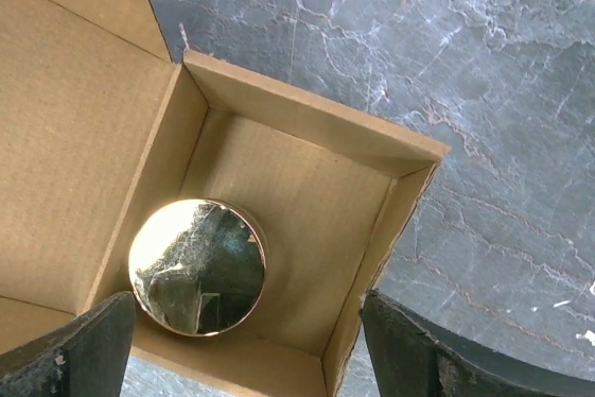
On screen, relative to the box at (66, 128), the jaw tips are lower.
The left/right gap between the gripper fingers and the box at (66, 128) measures 0.06 metres to the left.
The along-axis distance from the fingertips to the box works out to 0.04 metres.
